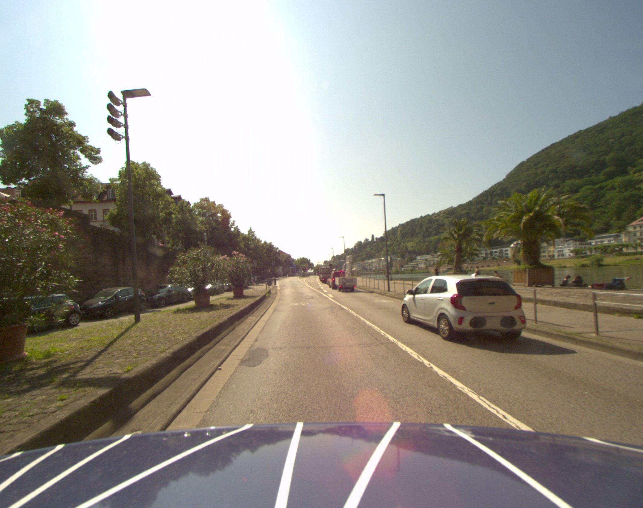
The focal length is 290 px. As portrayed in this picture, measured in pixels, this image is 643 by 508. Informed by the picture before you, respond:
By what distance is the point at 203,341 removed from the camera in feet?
18.8

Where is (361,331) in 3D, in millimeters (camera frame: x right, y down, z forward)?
(1161, 2308, 8382)

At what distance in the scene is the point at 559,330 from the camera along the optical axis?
7.73 metres

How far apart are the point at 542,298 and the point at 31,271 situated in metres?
15.8

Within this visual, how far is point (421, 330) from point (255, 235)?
178ft

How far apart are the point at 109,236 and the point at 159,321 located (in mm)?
11964

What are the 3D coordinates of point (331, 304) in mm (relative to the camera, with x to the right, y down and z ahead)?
(540, 2934, 16285)

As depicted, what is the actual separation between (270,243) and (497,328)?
71.5 m

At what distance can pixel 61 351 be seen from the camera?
5.46 metres

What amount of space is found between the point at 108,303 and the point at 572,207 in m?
23.5

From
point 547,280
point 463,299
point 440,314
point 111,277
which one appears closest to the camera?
point 463,299

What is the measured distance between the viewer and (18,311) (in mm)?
3995

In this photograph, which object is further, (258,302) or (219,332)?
(258,302)

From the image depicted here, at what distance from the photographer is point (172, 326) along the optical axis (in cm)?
774

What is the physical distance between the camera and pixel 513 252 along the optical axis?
71.5ft

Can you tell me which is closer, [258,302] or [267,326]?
[267,326]

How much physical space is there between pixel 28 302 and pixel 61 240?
1.10m

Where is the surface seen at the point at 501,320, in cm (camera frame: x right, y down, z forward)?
(354, 134, 586)

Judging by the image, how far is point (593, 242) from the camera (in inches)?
623

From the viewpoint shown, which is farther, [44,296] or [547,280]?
[547,280]

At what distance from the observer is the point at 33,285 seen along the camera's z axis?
4087mm

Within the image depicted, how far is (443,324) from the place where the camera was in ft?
21.1

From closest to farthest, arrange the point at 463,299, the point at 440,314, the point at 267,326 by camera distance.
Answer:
the point at 463,299 < the point at 440,314 < the point at 267,326
